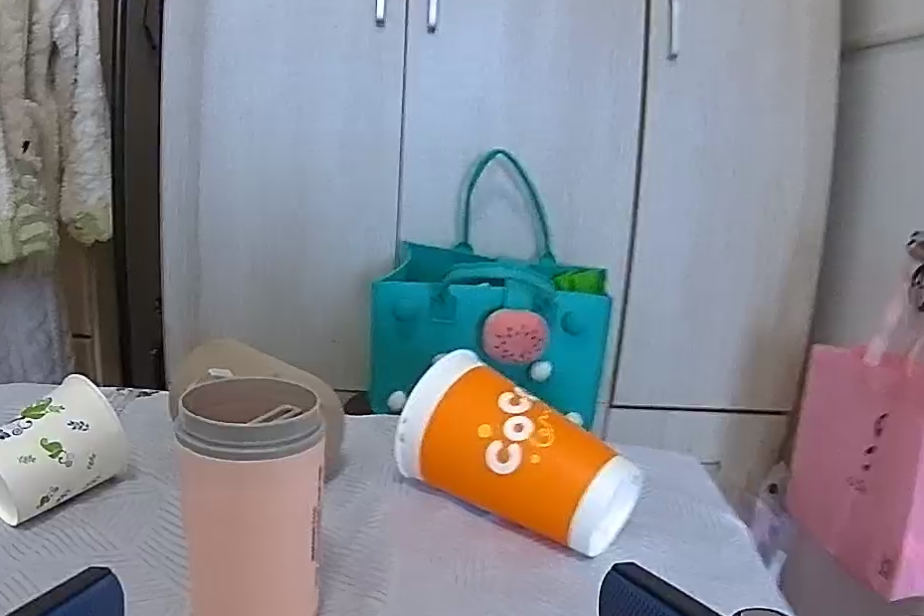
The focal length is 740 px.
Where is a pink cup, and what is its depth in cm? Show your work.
Location: (253, 513)
Edges: (182, 514), (319, 514)
Size in pixels = 319 - 182 = 137 px
True size: about 5.7 cm
Depth = focal length * true size / size in pixels = 740 * 5.7 / 137 = 30.8 cm
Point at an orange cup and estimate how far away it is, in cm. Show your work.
Location: (516, 463)
Edges: (410, 396), (619, 533)
Size in pixels = sqrt((619 - 410)^2 + (533 - 396)^2) = 250 px
True size: about 15.1 cm
Depth = focal length * true size / size in pixels = 740 * 15.1 / 250 = 44.7 cm
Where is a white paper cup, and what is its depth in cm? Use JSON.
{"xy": [51, 450], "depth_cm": 40.1}
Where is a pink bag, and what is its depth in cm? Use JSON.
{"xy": [874, 473], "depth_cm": 76.7}
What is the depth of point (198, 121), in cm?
101.1
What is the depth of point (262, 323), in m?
1.113
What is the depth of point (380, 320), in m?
0.917
